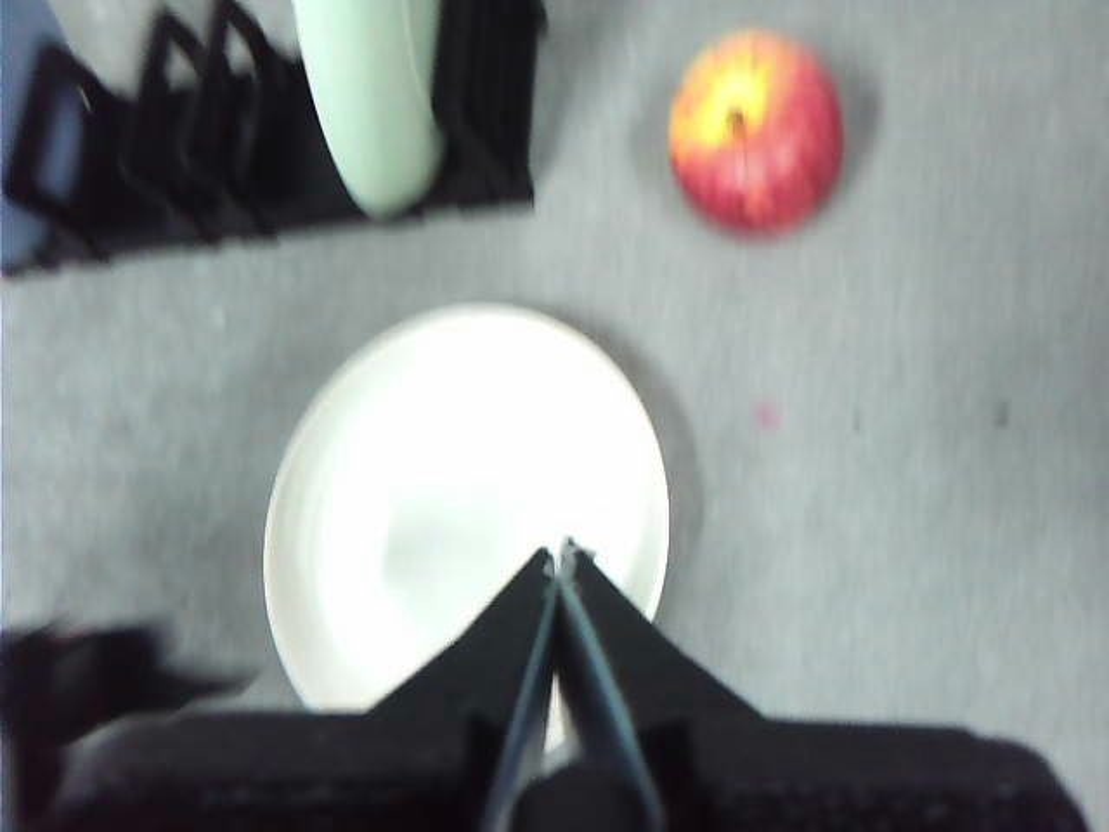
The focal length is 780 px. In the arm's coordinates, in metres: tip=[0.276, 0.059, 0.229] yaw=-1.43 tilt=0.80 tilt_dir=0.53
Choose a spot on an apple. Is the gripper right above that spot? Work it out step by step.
Apple: at (756, 130)
Spot straight below the gripper: (758, 665)
Gap right in the image ≈ 0.023 m
Gap up in the image ≈ 0.196 m
Image right, in the arm's axes = (cos(yaw), sin(yaw)) = (cos(-1.43), sin(-1.43)) = (0.140, -0.990)
Image up, in the arm's axes = (-sin(yaw), cos(yaw)) = (0.990, 0.140)
Move = gap right · image right + gap up · image up = 0.023 · (0.140, -0.990) + 0.196 · (0.990, 0.140) = (0.197, 0.005) m
New position = tip + move = (0.276, 0.059) + (0.197, 0.005) = (0.473, 0.064) m
Distance to move = √(0.197² + 0.005²) = 0.197 m
Lined up (within 0.02 m)? 0.197 ≥ 0.02, so no
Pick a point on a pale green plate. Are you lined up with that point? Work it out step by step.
Pale green plate: at (371, 96)
Spot straight below the gripper: (758, 665)
Gap right in the image ≈ -0.111 m
Gap up in the image ≈ 0.199 m
Image right, in the arm's axes = (cos(yaw), sin(yaw)) = (cos(-1.43), sin(-1.43)) = (0.140, -0.990)
Image up, in the arm's axes = (-sin(yaw), cos(yaw)) = (0.990, 0.140)
Move = gap right · image right + gap up · image up = -0.111 · (0.140, -0.990) + 0.199 · (0.990, 0.140) = (0.181, 0.138) m
New position = tip + move = (0.276, 0.059) + (0.181, 0.138) = (0.457, 0.197) m
Distance to move = √(0.181² + 0.138²) = 0.228 m
Lined up (within 0.02 m)? 0.228 ≥ 0.02, so no
